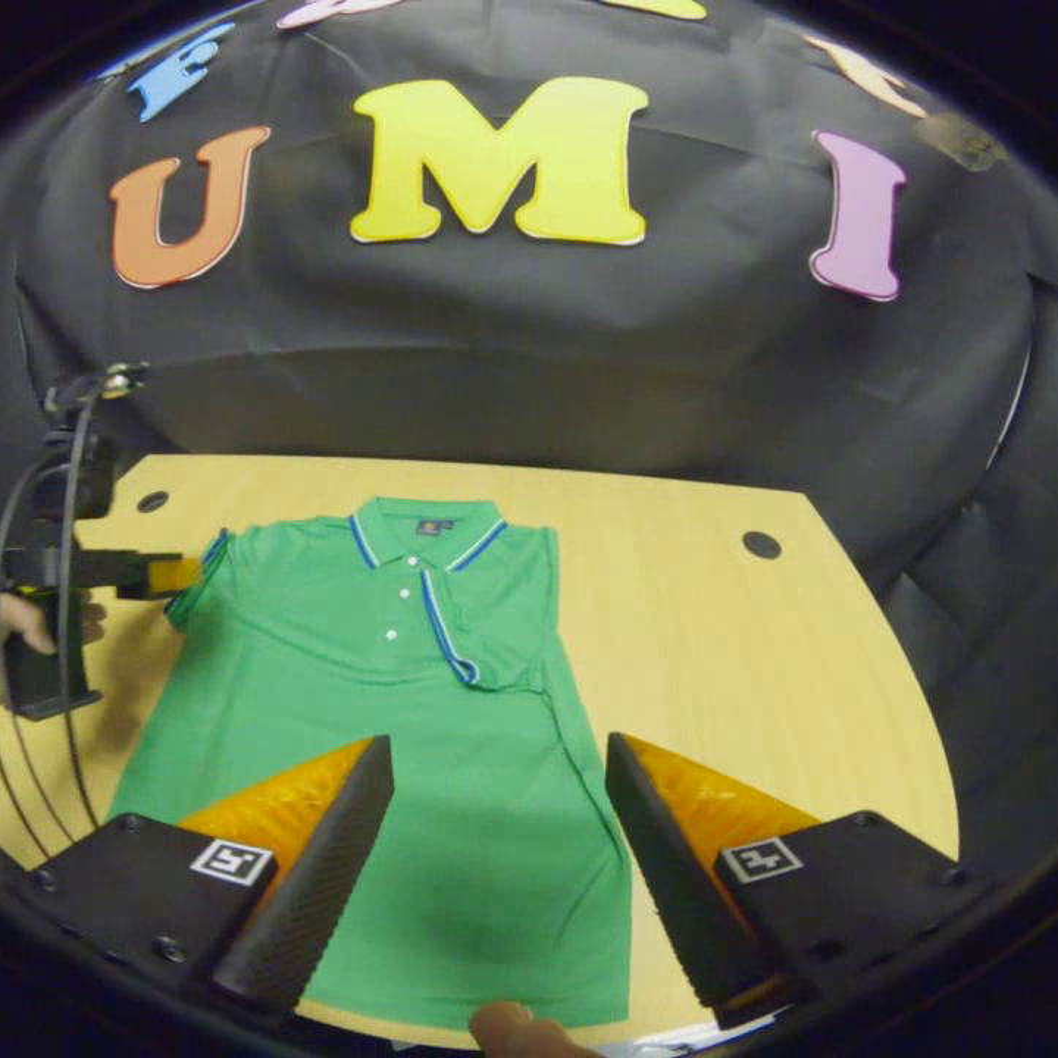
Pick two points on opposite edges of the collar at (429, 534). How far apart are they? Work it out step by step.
True span ≈ 16.6 cm
Edges: (351, 531), (495, 537)
Span in pixels = √((495 − 351)² + (537 − 531)²) = 144 px
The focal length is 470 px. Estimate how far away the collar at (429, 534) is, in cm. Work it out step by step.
Depth = focal length × true span ÷ span in pixels = 470 × 16.6 ÷ 144 = 54.2 cm
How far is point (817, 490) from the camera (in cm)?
62.9
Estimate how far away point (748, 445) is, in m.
0.604
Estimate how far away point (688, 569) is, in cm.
50.2
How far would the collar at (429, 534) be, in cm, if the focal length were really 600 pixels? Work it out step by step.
Depth = focal length × true span ÷ span in pixels = 600 × 16.6 ÷ 144 = 69.2 cm
